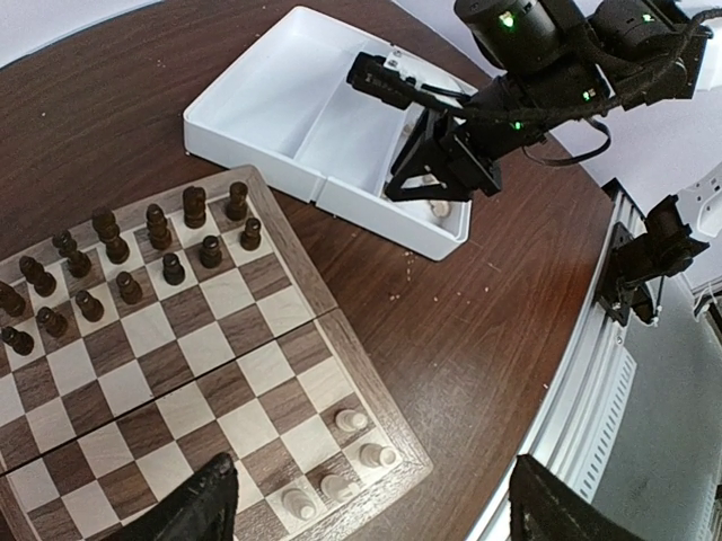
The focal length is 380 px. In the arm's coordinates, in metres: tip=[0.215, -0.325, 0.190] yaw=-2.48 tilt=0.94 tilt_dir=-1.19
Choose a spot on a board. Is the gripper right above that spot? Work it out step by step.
Board: at (239, 361)
Where the gripper would land: (289, 463)
Error right in the image ≈ -0.039 m
Error up in the image ≈ 0.064 m
Image right, in the arm's axes = (cos(yaw), sin(yaw)) = (cos(-2.48), sin(-2.48)) = (-0.789, -0.614)
Image up, in the arm's axes = (-sin(yaw), cos(yaw)) = (0.614, -0.789)
Move = error right × image right + error up × image up = -0.039 × (-0.789, -0.614) + 0.064 × (0.614, -0.789) = (0.070, -0.027) m
Goal = tip + move = (0.215, -0.325) + (0.070, -0.027) = (0.285, -0.352) m
Length of the move = √(0.070² + (-0.027)²) = 0.075 m
Lined up (within 0.02 m)? 0.075 ≥ 0.02, so no
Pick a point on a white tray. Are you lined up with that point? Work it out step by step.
White tray: at (282, 113)
Where the gripper would land: (289, 463)
Error right in the image ≈ -0.043 m
Error up in the image ≈ 0.324 m
Image right, in the arm's axes = (cos(yaw), sin(yaw)) = (cos(-2.48), sin(-2.48)) = (-0.789, -0.614)
Image up, in the arm's axes = (-sin(yaw), cos(yaw)) = (0.614, -0.789)
Move = error right × image right + error up × image up = -0.043 × (-0.789, -0.614) + 0.324 × (0.614, -0.789) = (0.233, -0.229) m
Goal = tip + move = (0.215, -0.325) + (0.233, -0.229) = (0.448, -0.554) m
Length of the move = √(0.233² + (-0.229)²) = 0.327 m
Lined up (within 0.02 m)? 0.327 ≥ 0.02, so no
